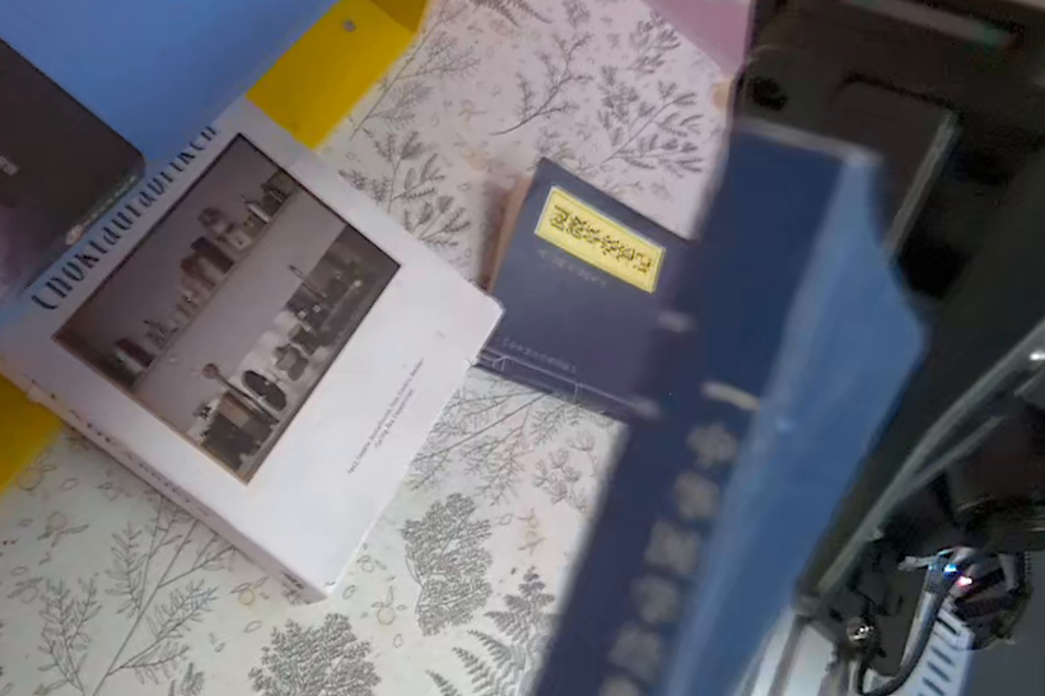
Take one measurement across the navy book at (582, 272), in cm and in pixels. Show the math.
Real size ≈ 12.9 cm
Opposite edges: (542, 390), (609, 196)
Size in pixels = sqrt((609 - 542)^2 + (390 - 196)^2) = 205 px
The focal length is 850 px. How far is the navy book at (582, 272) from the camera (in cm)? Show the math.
Distance from the camera = focal length * real size / size in pixels = 850 * 12.9 / 205 = 53.5 cm
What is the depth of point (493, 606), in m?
0.468
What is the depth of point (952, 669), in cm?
52.8
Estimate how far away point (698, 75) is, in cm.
67.8
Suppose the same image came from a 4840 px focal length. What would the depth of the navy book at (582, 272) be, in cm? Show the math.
Distance from the camera = focal length * real size / size in pixels = 4840 * 12.9 / 205 = 304.6 cm
